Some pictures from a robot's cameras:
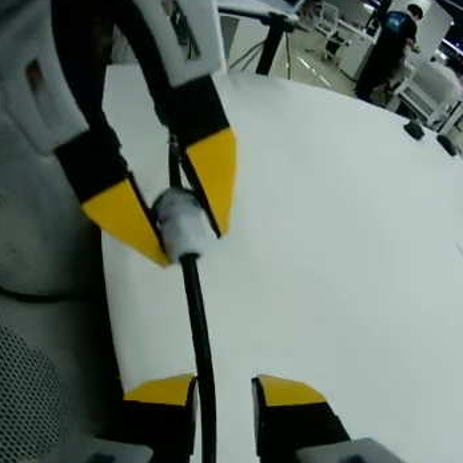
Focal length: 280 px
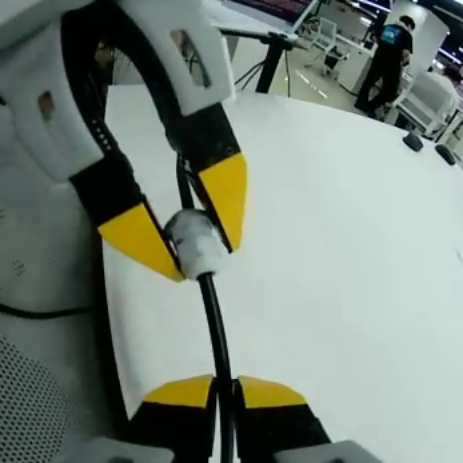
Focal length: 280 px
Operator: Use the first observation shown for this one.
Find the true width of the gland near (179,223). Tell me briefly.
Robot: Just about 2.0 cm.
